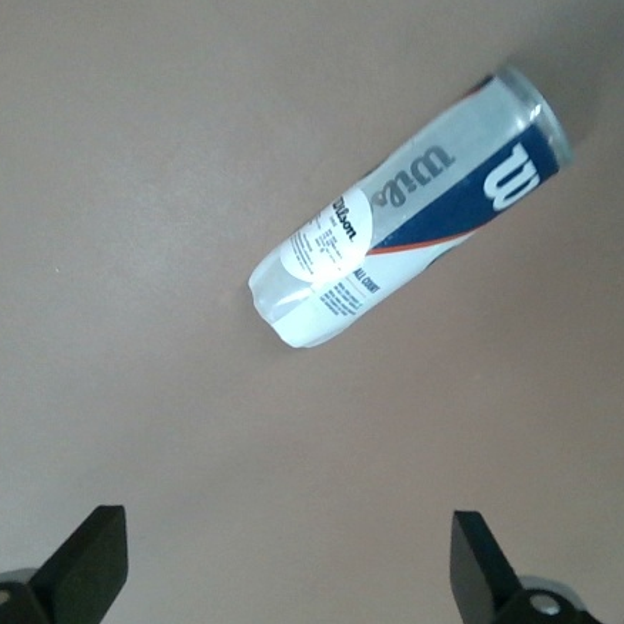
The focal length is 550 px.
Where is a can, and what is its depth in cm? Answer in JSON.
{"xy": [496, 146], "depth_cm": 31.8}
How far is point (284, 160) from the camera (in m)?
0.399
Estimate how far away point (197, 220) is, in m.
0.419
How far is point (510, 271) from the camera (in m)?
0.418
